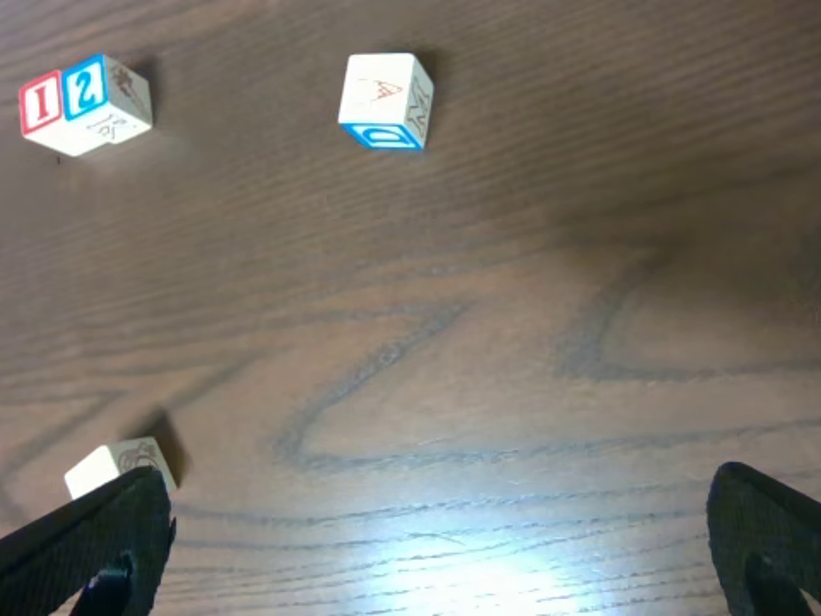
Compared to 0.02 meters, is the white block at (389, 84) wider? Yep.
